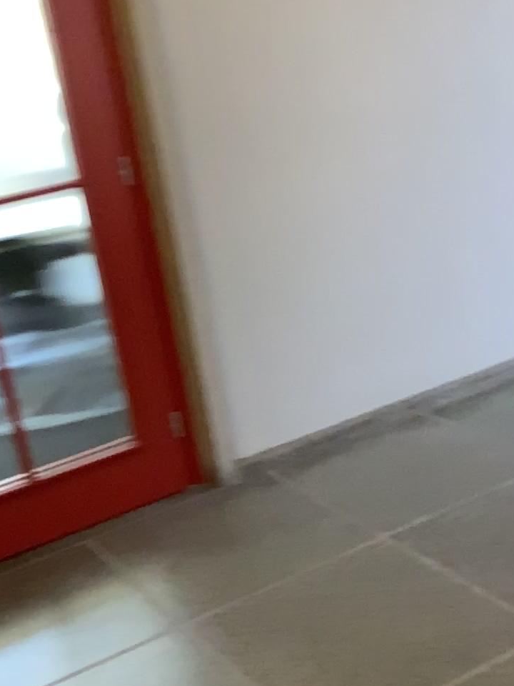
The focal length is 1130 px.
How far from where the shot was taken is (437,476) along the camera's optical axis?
367cm

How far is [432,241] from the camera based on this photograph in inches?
164

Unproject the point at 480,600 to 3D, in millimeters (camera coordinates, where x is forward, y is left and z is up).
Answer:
(2932, -581, -669)

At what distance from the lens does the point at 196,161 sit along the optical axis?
364 cm

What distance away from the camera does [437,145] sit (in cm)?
411

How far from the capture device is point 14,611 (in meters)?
3.26

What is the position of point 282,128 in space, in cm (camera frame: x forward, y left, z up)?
(377, -8, 71)

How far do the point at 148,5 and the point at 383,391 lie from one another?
162 cm

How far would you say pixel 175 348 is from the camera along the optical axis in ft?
12.4

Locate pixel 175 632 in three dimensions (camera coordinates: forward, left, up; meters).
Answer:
(3.02, 0.22, -0.77)

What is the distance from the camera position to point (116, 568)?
3420 millimetres

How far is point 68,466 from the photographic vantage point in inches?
145

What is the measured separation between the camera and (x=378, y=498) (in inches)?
141
